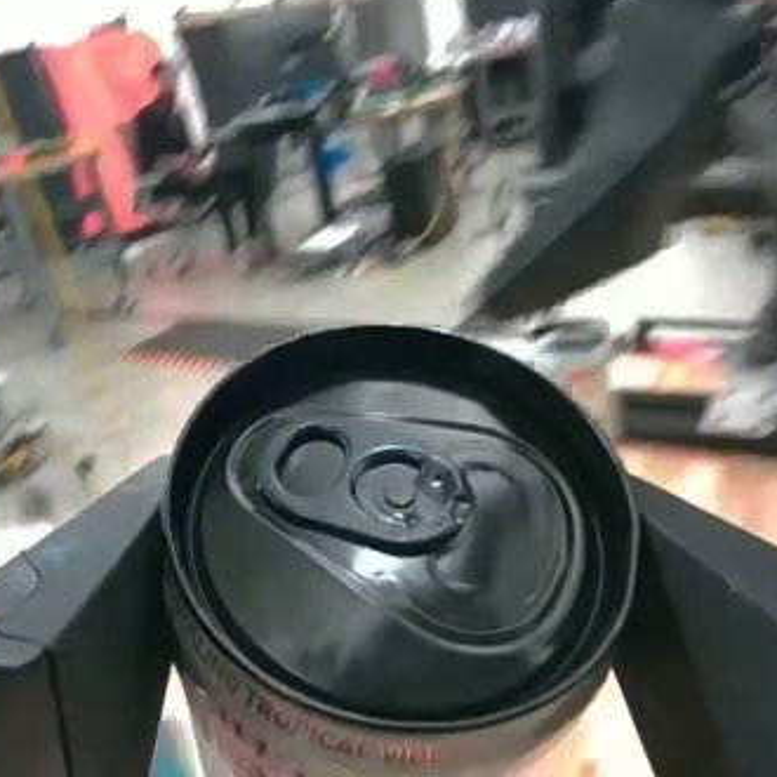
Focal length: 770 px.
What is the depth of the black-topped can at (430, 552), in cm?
8.8
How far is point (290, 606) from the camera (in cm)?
7.9
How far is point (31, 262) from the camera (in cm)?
444.6
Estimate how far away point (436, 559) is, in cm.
8.2
